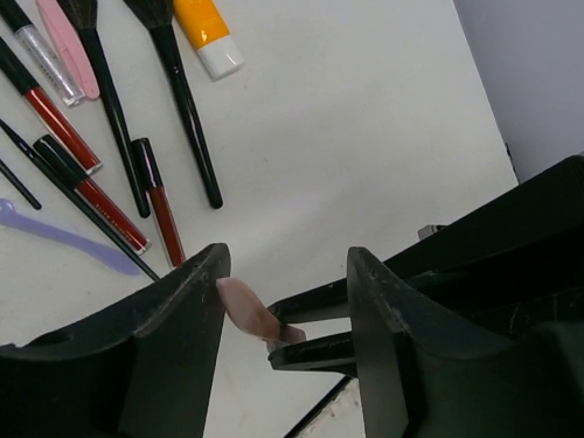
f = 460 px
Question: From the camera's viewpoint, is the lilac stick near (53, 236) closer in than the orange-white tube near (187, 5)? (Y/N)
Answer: Y

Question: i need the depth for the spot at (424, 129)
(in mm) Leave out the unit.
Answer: 548

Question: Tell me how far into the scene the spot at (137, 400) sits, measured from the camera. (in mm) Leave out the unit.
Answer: 73

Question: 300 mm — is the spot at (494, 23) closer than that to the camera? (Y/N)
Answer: N

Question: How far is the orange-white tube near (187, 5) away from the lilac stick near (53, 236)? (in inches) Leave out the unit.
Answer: 8.1

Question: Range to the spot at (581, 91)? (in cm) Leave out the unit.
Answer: 60.5

